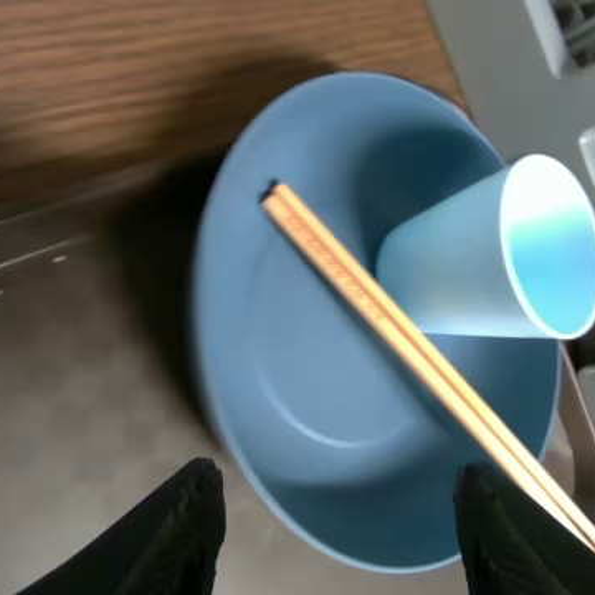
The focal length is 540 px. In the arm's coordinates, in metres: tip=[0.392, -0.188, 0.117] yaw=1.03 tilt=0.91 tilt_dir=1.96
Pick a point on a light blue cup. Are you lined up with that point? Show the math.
Light blue cup: at (493, 261)
Going straight down, the gripper lands at: (124, 451)
Error right in the image ≈ 0.102 m
Error up in the image ≈ 0.071 m
Image right, in the arm's axes = (cos(yaw), sin(yaw)) = (cos(1.03), sin(1.03)) = (0.515, 0.857)
Image up, in the arm's axes = (-sin(yaw), cos(yaw)) = (-0.857, 0.515)
Move = error right × image right + error up × image up = 0.102 × (0.515, 0.857) + 0.071 × (-0.857, 0.515) = (-0.008, 0.124) m
Goal = tip + move = (0.392, -0.188) + (-0.008, 0.124) = (0.384, -0.064) m
Distance to move = √((-0.008)² + 0.124²) = 0.124 m
Lined up (within 0.02 m)? 0.124 ≥ 0.02, so no
